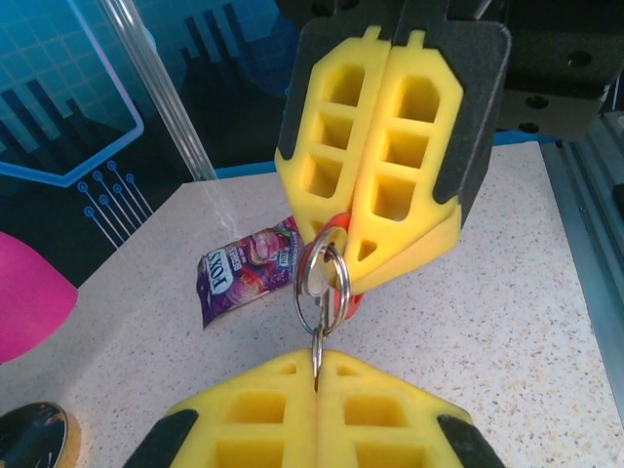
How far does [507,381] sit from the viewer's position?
0.305 metres

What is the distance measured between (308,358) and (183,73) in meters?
0.807

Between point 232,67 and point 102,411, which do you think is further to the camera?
point 232,67

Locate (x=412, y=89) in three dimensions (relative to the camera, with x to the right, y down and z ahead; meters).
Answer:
(0.025, -0.035, 0.092)

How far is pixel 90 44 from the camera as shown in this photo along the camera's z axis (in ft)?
2.177

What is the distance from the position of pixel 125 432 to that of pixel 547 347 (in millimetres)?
403

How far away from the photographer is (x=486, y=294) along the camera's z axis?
378 mm

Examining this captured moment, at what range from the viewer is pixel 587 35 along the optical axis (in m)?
0.095

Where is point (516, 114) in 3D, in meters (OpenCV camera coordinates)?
(0.067, -0.039, 0.123)

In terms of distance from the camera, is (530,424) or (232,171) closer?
(530,424)

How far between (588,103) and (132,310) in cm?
56.1

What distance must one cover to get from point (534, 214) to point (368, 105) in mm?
433

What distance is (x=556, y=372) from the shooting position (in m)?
0.299

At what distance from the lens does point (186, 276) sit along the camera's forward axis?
56.1 cm

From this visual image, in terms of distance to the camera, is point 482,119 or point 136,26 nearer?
point 482,119

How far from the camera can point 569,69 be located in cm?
10.5

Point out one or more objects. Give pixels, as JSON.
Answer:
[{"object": "keyring", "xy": [316, 326]}]

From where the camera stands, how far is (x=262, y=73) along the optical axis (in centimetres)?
71.5
